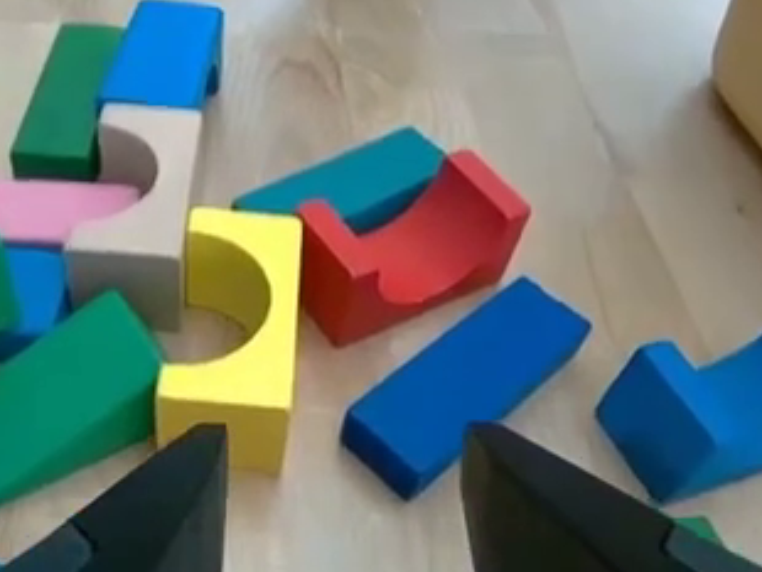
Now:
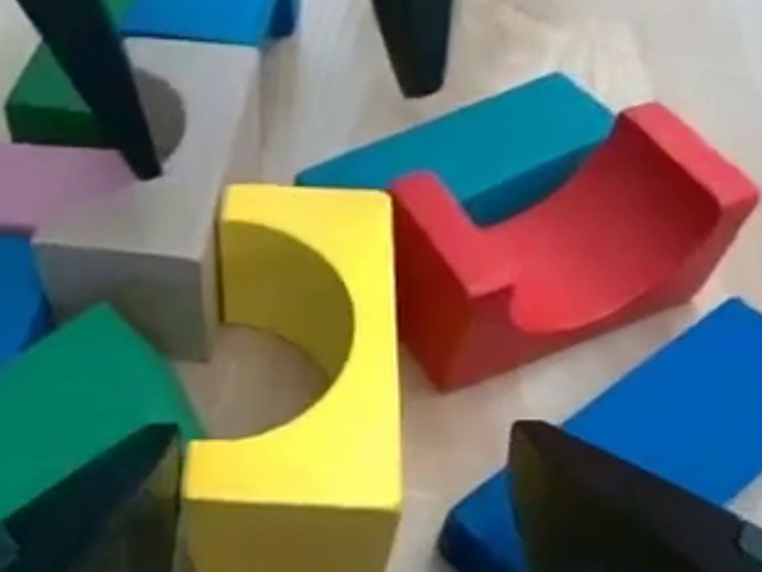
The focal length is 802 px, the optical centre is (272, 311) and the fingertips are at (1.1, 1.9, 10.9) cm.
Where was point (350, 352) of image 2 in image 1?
[266, 319]
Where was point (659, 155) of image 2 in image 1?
[470, 186]
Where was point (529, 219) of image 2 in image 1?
[389, 229]
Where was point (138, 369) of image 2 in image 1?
[138, 336]
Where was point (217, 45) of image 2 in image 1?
[172, 108]
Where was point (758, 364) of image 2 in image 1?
[535, 320]
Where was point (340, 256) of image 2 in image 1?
[265, 257]
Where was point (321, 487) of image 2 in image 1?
[245, 395]
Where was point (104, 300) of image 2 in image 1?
[112, 288]
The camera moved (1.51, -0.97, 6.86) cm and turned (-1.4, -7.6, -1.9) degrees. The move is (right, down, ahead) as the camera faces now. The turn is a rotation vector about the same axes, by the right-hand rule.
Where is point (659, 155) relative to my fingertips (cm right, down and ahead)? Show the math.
In image 1: (470, 186)
Lens distortion: small
Without the rotation = (470, 186) rotated by (1.4, 7.6, 1.9) degrees = (593, 169)
Disparity in x = 593 − 659 = -66 px
Pixels from centre = 593 − 272 = 321 px
Depth = (focal length × move right − pixels from centre × move ahead) ÷ disparity = (802 × 1.51 − 321 × 6.86) ÷ (-66) = (1211.02 − 2202.06) ÷ (-66) = -991.04 ÷ (-66) = 15.0 cm
Right of the camera = (x − centre x) × depth ÷ focal length = (659 − 272) × 15.0 ÷ 802 = 7.2 cm
Down from the camera = (y − centre y) × depth ÷ focal length = (155 − 311) × 15.0 ÷ 802 = -2.9 cm
Offset = (right, down, depth) − fingertips = (7.2, -2.9, 15.0) − (1.1, 1.9, 10.9) = (6.1, -4.8, 4.1) cm
Is that point where the fingertips would close? no
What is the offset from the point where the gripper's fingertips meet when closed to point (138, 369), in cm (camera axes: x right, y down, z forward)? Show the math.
In image 1: (138, 336)
Lens distortion: small
Without the rotation = (138, 336) rotated by (1.4, 7.6, 1.9) degrees = (245, 314)
Disparity in x = 245 − 138 = 107 px
Pixels from centre = 245 − 272 = -27 px
Depth = (focal length × move right − pixels from centre × move ahead) ÷ disparity = (802 × 1.51 − (-27) × 6.86) ÷ 107 = (1211.02 − (-185.22)) ÷ 107 = 1396.24 ÷ 107 = 13.0 cm
Right of the camera = (x − centre x) × depth ÷ focal length = (138 − 272) × 13.0 ÷ 802 = -2.2 cm
Down from the camera = (y − centre y) × depth ÷ focal length = (369 − 311) × 13.0 ÷ 802 = 0.9 cm
Offset = (right, down, depth) − fingertips = (-2.2, 0.9, 13.0) − (1.1, 1.9, 10.9) = (-3.3, -1.0, 2.1) cm
Is that point where the fingertips would close? no
